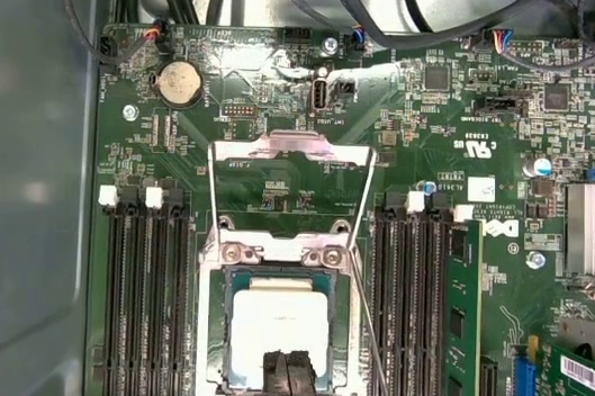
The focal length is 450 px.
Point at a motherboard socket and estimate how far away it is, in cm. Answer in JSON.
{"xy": [218, 254], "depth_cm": 20.6}
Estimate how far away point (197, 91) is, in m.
0.208
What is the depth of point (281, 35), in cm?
21.5
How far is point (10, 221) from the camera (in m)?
0.148
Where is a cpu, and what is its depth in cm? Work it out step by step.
Pixel: (278, 322)
Edges: (230, 333), (328, 333)
Size in pixels = 328 - 230 = 98 px
Actual size ~ 4.5 cm
Depth = focal length * actual size / size in pixels = 450 * 4.5 / 98 = 20.7 cm
